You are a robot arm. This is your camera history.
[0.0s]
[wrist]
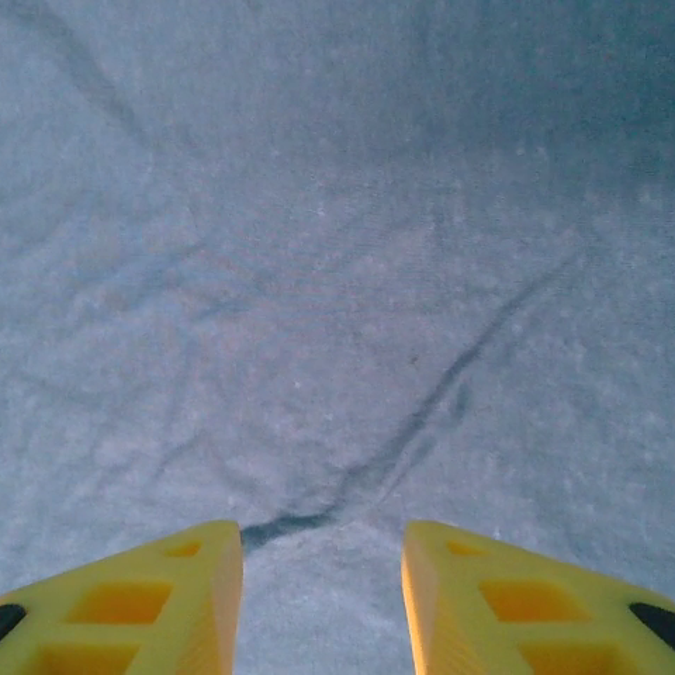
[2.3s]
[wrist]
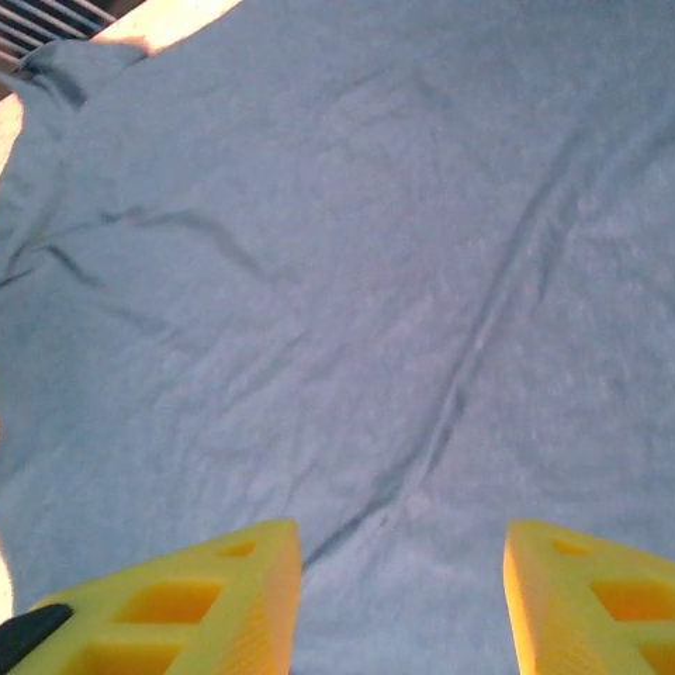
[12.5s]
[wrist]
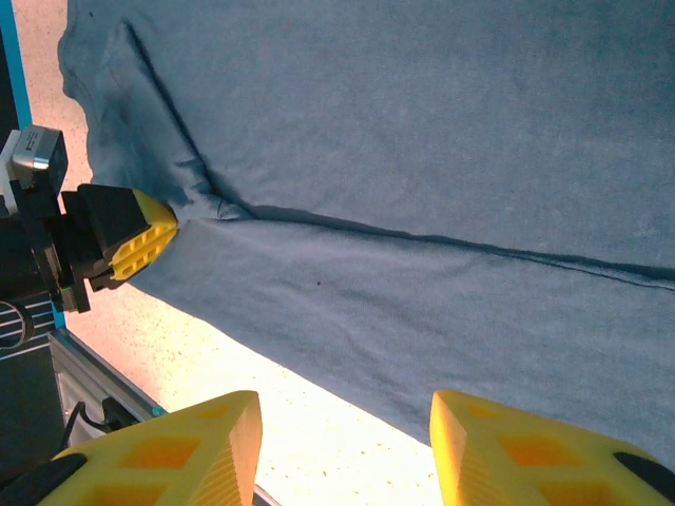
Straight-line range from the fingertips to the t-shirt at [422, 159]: 14 centimetres.
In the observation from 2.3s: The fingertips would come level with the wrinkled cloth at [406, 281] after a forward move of 22 centimetres.
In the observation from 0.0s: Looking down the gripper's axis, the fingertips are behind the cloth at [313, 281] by 12 centimetres.
